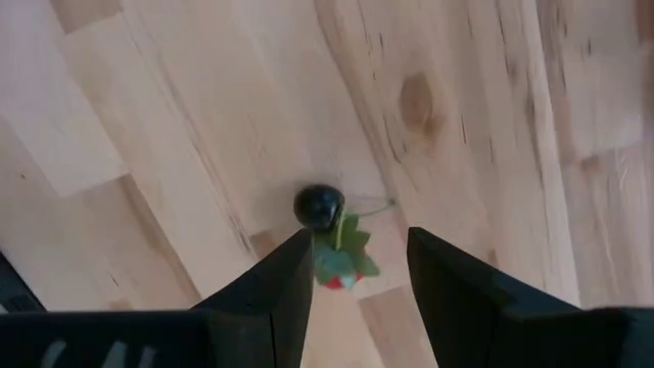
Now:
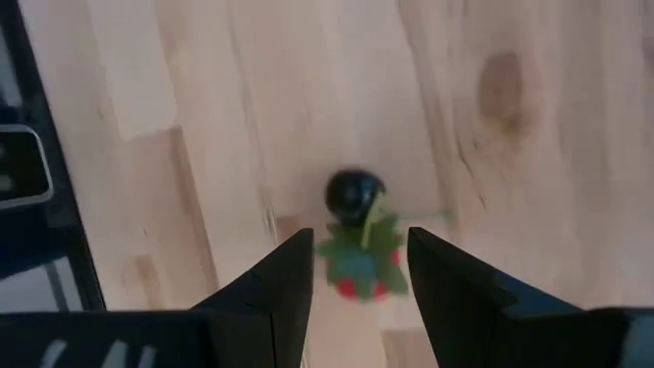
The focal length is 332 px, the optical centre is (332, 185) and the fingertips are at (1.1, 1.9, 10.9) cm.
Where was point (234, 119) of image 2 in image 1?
[187, 157]
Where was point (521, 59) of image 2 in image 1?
[428, 77]
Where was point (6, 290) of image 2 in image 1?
out of view
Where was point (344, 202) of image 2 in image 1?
[313, 214]
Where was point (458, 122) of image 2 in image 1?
[389, 131]
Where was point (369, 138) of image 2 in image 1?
[319, 157]
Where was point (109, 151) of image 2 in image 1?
[47, 211]
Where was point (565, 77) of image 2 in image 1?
[460, 87]
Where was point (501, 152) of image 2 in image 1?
[424, 150]
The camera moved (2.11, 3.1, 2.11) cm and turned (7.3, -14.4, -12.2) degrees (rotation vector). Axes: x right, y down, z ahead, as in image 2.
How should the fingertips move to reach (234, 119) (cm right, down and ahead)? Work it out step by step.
Match in image 1: (187, 157)
Lens distortion: small
Corrected for the turn = (187, 157) rotated by (-7.3, 14.4, 12.2) degrees = (282, 181)
Parallax in y = 181 - 119 = 62 px
Pixels from centre = 181 - 185 = -4 px
Depth = (focal length · move down - pixels from centre · move ahead) / parallax = (332 · 3.1 - (-4) · 2.11) / 62 = (1029.2 - (-8.44)) / 62 = 1037.64 / 62 = 16.7 cm
Right of the camera = (x - centre x) · depth / focal length = (234 - 332) · 16.7 / 332 = -4.9 cm
Down from the camera = (y - centre y) · depth / focal length = (119 - 185) · 16.7 / 332 = -3.3 cm
Offset = (right, down, depth) - fingertips = (-4.9, -3.3, 16.7) - (1.1, 1.9, 10.9) = (-6.0, -5.2, 5.8) cm
Between the fingers? no
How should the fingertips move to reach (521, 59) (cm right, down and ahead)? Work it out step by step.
Match in image 1: (428, 77)
Lens distortion: small
Corrected for the turn = (428, 77) rotated by (-7.3, 14.4, 12.2) degrees = (542, 146)
Parallax in y = 146 - 59 = 87 px
Pixels from centre = 146 - 185 = -39 px
Depth = (focal length · move down - pixels from centre · move ahead) / parallax = (332 · 3.1 - (-39) · 2.11) / 87 = (1029.2 - (-82.29)) / 87 = 1111.49 / 87 = 12.8 cm
Right of the camera = (x - centre x) · depth / focal length = (521 - 332) · 12.8 / 332 = 7.3 cm
Down from the camera = (y - centre y) · depth / focal length = (59 - 185) · 12.8 / 332 = -4.9 cm
Offset = (right, down, depth) - fingertips = (7.3, -4.9, 12.8) - (1.1, 1.9, 10.9) = (6.2, -6.8, 1.9) cm
Between the fingers? no
